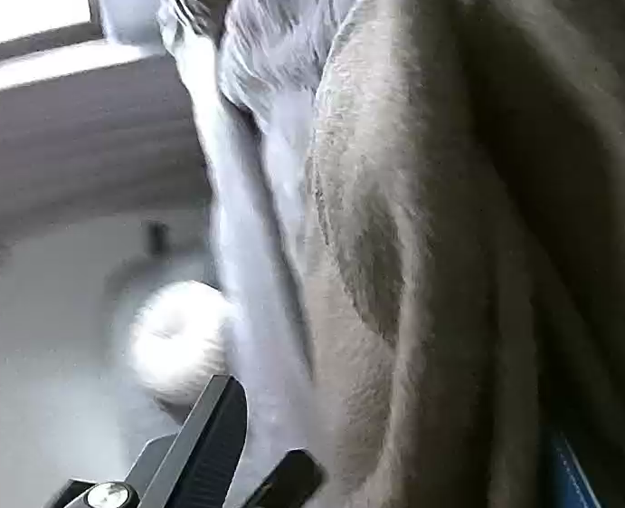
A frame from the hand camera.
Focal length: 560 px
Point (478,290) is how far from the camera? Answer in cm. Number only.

9.5

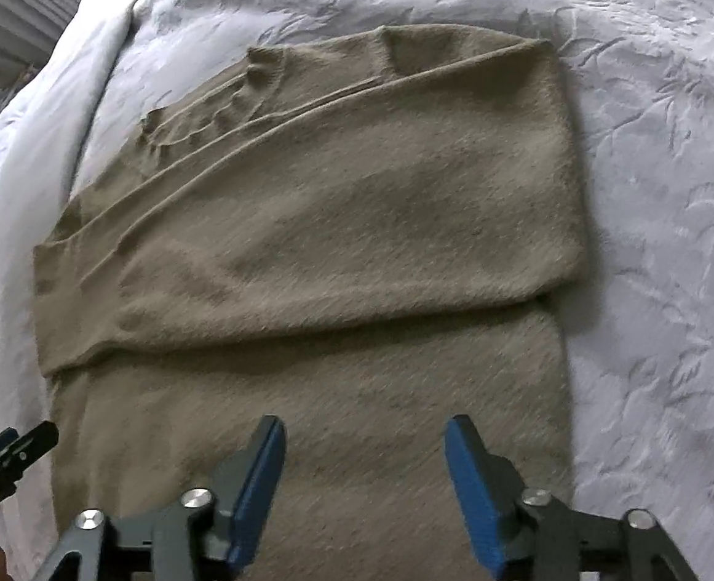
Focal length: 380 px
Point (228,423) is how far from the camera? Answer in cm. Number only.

19.3

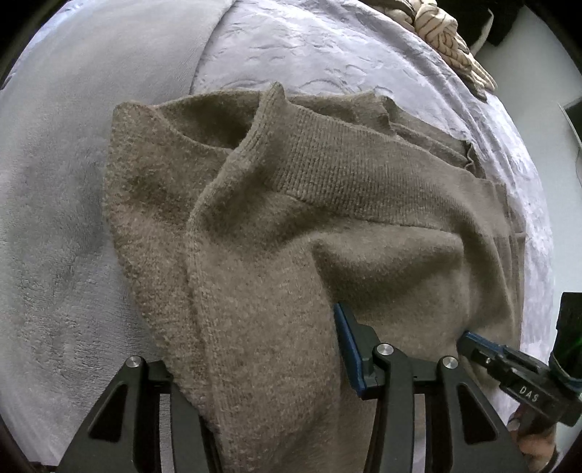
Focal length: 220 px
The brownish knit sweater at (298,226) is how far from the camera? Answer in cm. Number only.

11.8

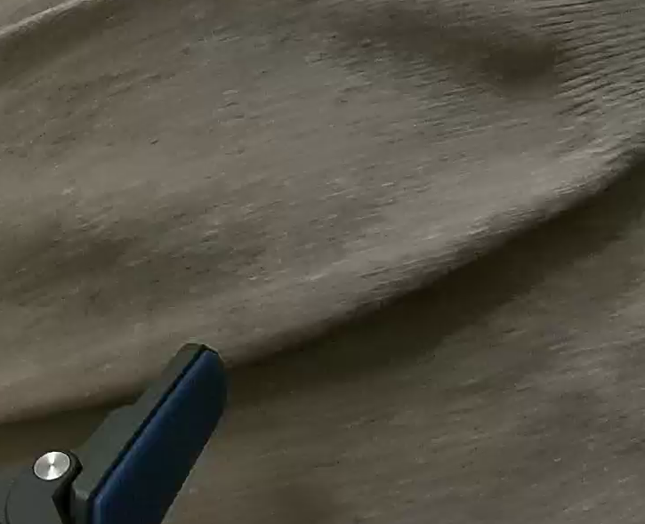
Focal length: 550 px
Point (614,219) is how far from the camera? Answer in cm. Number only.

13.7

